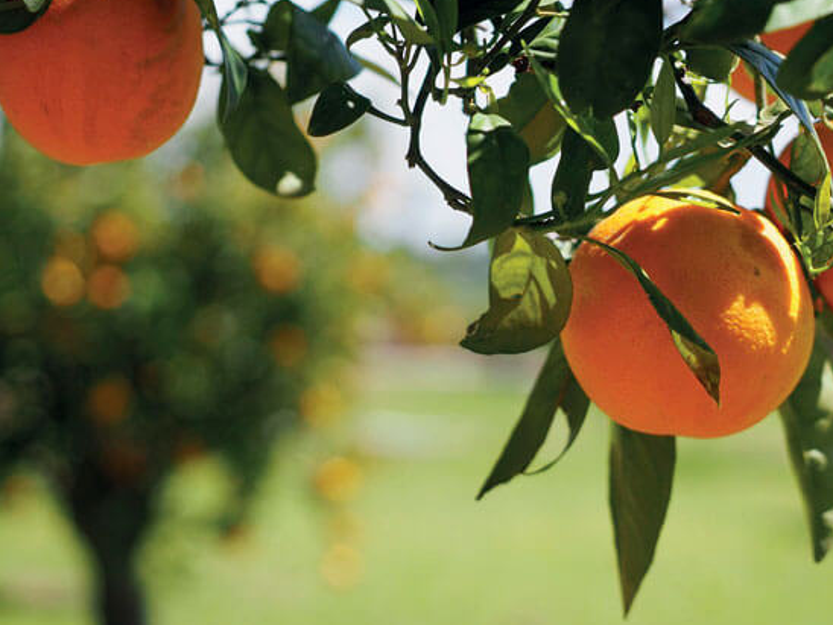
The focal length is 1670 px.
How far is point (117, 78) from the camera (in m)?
0.561
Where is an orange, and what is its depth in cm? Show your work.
Location: (710, 297)
Edge pixels: (567, 321), (813, 315)
Size in pixels = sqrt((813 - 567)^2 + (321 - 315)^2) = 246 px
Physical size: about 8.0 cm
Distance from the camera = focal length * physical size / size in pixels = 1670 * 8.0 / 246 = 54.3 cm
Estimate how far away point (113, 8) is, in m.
0.548
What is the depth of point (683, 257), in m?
0.538
